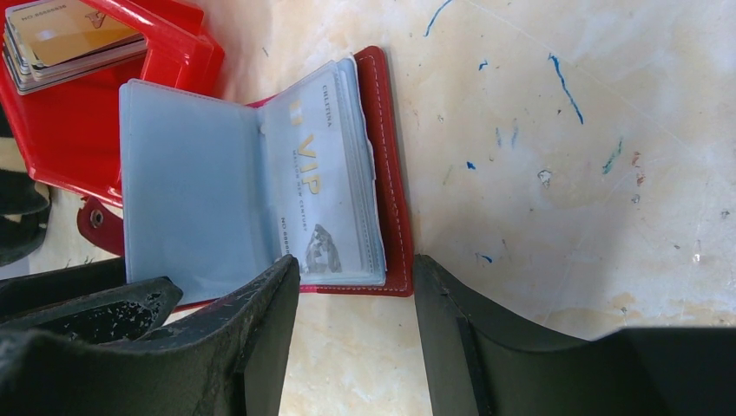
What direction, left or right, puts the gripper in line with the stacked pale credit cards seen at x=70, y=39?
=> left
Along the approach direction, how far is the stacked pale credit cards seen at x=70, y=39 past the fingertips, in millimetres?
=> 140 millimetres
